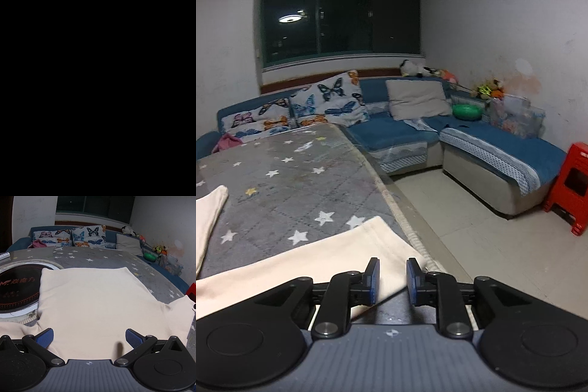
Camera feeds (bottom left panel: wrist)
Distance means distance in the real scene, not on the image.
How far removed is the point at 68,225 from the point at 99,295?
2.130 meters

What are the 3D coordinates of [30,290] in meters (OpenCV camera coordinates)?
(-0.156, -0.010, 0.226)

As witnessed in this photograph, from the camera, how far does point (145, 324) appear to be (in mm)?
195

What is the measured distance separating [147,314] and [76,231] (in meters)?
1.787

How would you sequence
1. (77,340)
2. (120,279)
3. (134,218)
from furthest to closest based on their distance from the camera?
(134,218), (120,279), (77,340)

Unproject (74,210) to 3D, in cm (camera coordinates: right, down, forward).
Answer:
(-49.0, -196.2, 202.6)

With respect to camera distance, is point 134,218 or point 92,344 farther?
point 134,218

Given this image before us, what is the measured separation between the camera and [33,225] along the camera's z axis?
1387mm

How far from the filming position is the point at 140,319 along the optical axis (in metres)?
0.204

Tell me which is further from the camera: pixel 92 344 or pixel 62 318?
pixel 62 318

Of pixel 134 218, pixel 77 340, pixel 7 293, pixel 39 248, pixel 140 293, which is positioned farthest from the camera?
pixel 134 218

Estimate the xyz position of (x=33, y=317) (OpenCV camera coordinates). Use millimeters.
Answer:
(-111, 39, 168)

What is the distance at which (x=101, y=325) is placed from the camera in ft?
0.583

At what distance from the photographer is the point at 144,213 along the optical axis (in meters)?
2.099

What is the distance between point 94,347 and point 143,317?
120 mm

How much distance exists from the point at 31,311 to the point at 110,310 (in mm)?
150

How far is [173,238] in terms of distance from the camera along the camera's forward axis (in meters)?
1.640

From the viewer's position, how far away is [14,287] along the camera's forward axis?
224 mm

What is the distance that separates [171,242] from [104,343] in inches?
95.50

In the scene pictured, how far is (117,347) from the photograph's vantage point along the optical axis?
14.9 cm

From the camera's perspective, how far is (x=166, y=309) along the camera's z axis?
0.230 metres

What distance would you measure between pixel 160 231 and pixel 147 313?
252.3cm

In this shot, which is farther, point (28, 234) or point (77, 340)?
point (28, 234)
